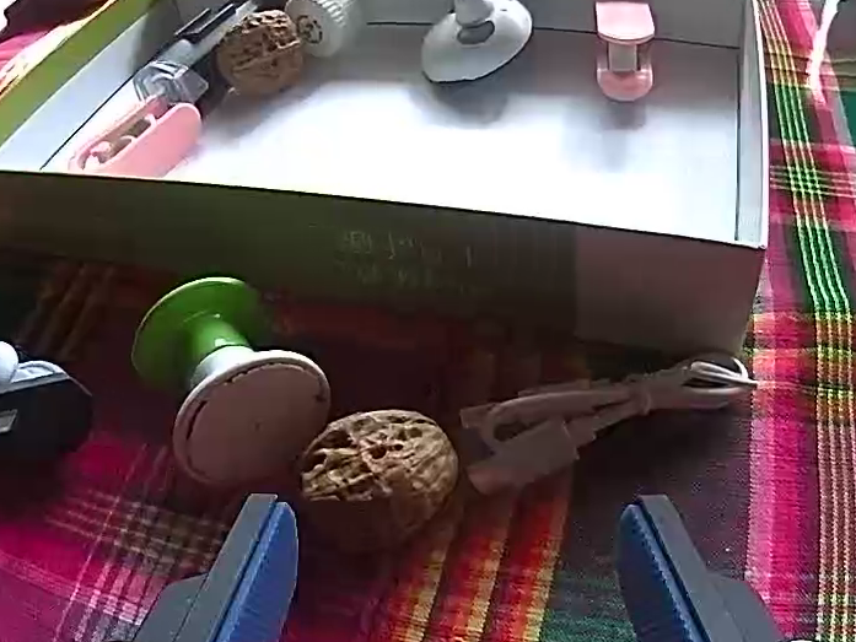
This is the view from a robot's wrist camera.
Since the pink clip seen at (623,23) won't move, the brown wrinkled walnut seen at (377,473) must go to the right in the image to meet it.
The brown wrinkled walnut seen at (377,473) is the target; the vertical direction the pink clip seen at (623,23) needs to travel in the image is down.
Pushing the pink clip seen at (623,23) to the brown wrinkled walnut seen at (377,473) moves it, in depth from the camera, closer
